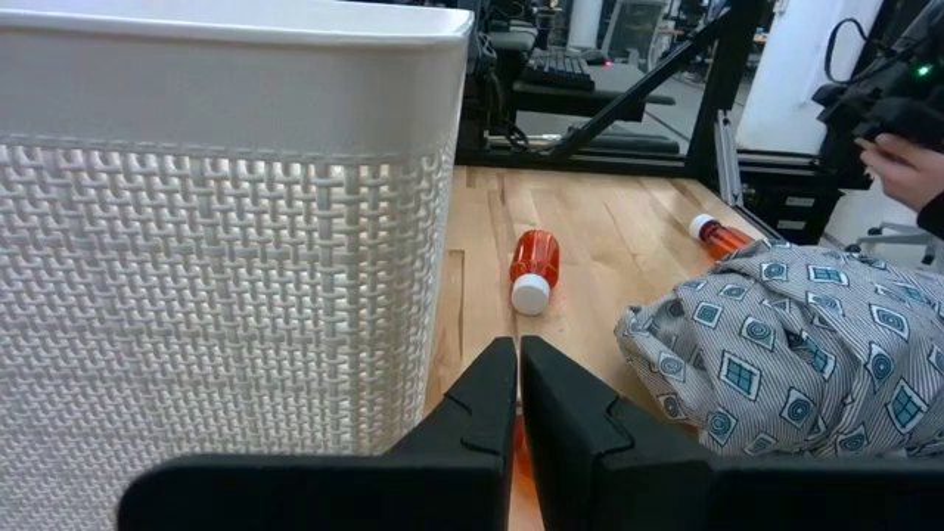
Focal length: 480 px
Would a 20 mm slot accommodate the red bottle at x=536, y=263 widthwise?
A. No B. Yes

A

depth from camera for the red bottle at x=536, y=263
A. 207 mm B. 805 mm C. 408 mm

C

whats closer to the camera the grey cloth at x=785, y=354 or the white basket
A. the white basket B. the grey cloth

A

